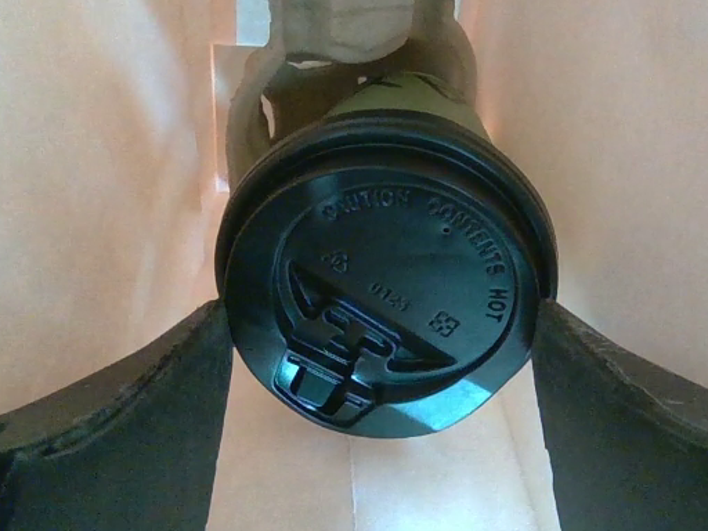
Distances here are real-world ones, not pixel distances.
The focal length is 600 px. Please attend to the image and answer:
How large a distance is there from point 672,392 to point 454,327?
5.8 cm

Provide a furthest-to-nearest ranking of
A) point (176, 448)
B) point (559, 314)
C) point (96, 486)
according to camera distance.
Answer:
1. point (559, 314)
2. point (176, 448)
3. point (96, 486)

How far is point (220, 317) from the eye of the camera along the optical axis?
0.443ft

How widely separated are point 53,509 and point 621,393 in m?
0.078

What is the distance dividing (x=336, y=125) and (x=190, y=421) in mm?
68

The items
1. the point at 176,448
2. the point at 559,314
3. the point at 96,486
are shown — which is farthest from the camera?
the point at 559,314

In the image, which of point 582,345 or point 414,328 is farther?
point 414,328

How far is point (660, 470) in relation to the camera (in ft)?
0.252

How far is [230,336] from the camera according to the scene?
14.1 centimetres

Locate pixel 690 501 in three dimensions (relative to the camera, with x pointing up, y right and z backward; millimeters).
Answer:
(-28, 40, -69)

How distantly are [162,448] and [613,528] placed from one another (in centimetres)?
7.4

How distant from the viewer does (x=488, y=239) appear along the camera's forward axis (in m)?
0.129

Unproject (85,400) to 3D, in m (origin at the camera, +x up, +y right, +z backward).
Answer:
(-0.020, -0.039, -0.090)

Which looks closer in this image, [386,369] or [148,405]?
[148,405]

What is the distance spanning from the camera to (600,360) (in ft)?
0.328

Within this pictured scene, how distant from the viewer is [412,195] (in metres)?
0.128

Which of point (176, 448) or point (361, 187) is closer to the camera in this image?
point (176, 448)

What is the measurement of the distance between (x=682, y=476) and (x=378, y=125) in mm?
88

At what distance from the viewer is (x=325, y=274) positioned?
0.140 m

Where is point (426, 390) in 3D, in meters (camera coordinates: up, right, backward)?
(-0.031, 0.018, -0.146)

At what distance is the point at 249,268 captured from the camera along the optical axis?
0.140 meters

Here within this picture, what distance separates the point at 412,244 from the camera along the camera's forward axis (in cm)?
13.3

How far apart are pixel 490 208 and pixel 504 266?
1.4 centimetres
